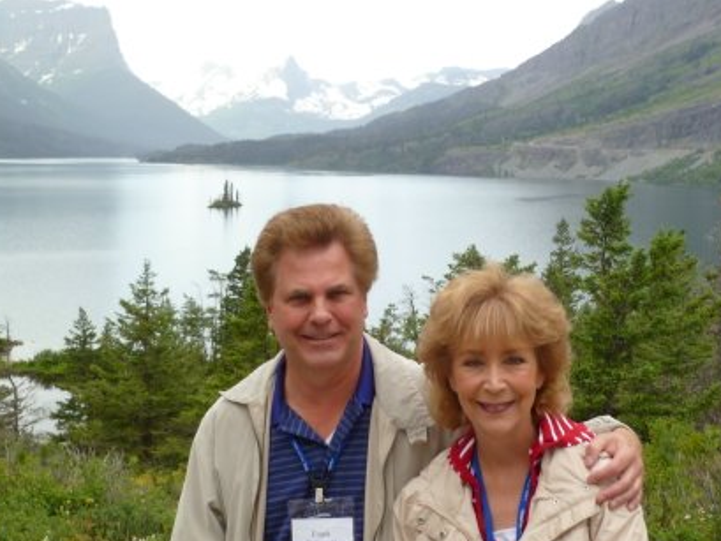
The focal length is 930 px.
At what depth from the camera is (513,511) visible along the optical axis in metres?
2.54

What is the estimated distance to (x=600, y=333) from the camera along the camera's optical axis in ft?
67.5

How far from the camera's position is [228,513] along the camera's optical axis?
2737 millimetres

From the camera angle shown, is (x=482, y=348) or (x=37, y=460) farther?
(x=37, y=460)

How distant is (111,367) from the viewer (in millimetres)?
28066

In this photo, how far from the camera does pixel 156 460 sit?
2597cm

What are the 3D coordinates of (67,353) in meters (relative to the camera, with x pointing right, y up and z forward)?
(-11.59, -3.27, 38.32)

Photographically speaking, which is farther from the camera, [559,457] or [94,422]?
[94,422]

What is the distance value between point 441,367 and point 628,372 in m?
18.2

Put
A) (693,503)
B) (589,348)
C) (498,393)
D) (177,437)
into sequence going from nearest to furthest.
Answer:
(498,393), (693,503), (589,348), (177,437)

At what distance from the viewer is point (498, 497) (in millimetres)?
2561

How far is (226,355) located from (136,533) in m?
16.9

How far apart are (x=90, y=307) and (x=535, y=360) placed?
5297cm

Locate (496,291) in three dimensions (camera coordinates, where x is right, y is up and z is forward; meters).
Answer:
(0.37, -0.06, 2.51)

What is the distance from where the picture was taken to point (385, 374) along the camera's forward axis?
9.02ft

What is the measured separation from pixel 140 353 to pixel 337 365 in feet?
82.4

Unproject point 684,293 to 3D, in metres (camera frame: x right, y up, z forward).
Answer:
(7.99, -0.57, 22.38)

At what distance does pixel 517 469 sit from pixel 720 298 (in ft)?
101

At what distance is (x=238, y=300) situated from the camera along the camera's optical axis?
35.0 m

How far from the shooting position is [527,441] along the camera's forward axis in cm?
257

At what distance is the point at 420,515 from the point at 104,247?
78946 mm

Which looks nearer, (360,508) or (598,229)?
(360,508)

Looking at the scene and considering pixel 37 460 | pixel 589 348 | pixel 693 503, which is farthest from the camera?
pixel 589 348
